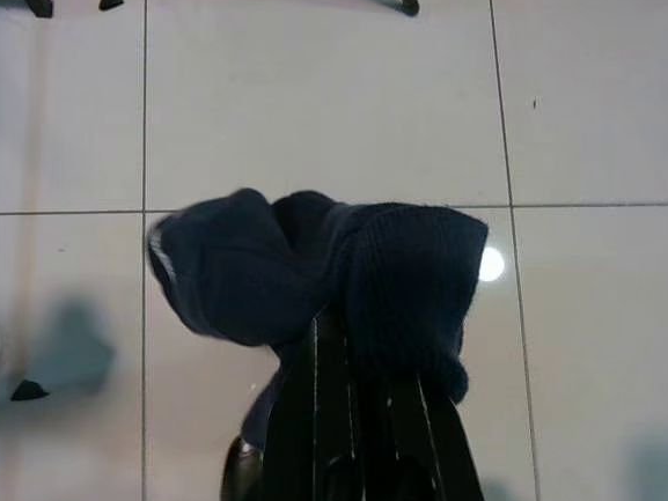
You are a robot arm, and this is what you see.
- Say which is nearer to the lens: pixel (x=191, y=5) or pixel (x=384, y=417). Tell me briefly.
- Pixel (x=384, y=417), it seems.
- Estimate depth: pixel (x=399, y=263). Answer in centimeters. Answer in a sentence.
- It's 8.4 centimetres away.
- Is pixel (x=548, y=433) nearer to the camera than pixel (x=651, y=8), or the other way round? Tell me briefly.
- pixel (x=548, y=433)
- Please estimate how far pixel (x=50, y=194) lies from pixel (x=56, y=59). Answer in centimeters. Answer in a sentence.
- It comes to 21.3 centimetres.
